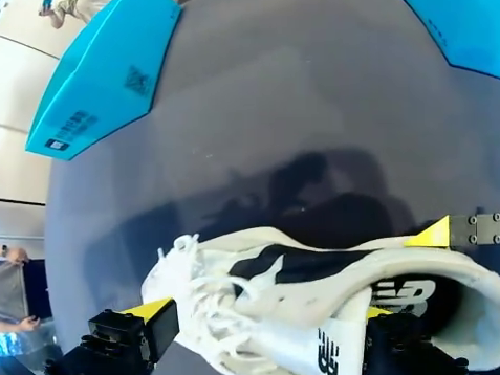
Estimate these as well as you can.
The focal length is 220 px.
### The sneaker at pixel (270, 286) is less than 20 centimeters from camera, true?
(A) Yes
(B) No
A

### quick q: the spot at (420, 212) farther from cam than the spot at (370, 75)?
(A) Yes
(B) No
B

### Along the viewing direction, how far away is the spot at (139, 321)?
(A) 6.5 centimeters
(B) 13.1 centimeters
A

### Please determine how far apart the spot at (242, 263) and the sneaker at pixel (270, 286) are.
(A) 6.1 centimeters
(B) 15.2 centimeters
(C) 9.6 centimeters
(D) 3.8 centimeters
D

